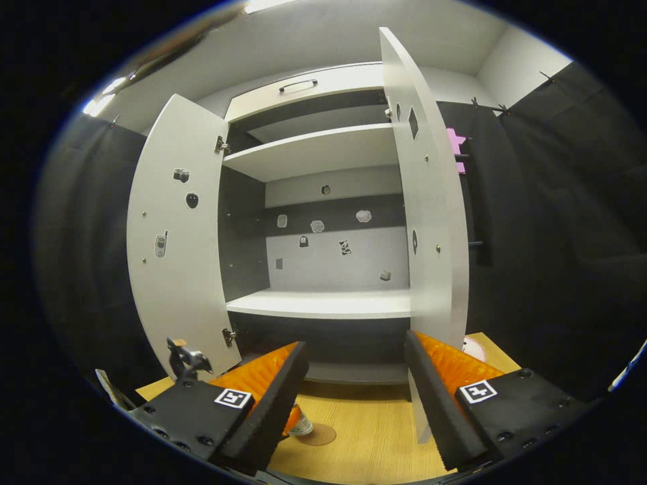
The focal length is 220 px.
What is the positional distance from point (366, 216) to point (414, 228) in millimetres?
390

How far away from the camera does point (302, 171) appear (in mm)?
685

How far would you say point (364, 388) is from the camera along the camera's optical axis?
487mm

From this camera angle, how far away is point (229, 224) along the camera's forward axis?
0.576m

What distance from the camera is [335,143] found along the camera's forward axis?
0.482 metres

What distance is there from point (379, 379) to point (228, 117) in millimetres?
908

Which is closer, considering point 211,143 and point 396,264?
point 211,143

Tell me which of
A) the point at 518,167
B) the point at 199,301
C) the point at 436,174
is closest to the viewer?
the point at 436,174

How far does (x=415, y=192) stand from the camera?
10.99 inches

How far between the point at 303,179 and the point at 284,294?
462 mm

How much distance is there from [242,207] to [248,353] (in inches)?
20.56

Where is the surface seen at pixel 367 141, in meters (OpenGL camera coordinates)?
(0.102, 0.286, -0.469)

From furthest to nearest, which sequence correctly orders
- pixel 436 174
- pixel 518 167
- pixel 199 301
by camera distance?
pixel 518 167
pixel 199 301
pixel 436 174

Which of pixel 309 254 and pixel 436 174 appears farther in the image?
pixel 309 254

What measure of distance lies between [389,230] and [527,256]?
678 millimetres

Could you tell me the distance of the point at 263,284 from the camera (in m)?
0.748

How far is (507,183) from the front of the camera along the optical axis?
652 millimetres

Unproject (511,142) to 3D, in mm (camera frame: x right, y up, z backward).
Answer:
(875, 568, -617)

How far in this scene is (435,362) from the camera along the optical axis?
0.300ft

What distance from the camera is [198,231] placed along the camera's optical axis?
45.1cm

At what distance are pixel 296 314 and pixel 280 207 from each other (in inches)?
18.31

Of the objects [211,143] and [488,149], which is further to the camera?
[488,149]

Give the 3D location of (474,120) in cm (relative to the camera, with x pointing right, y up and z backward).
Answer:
(70.6, 69.5, -69.3)
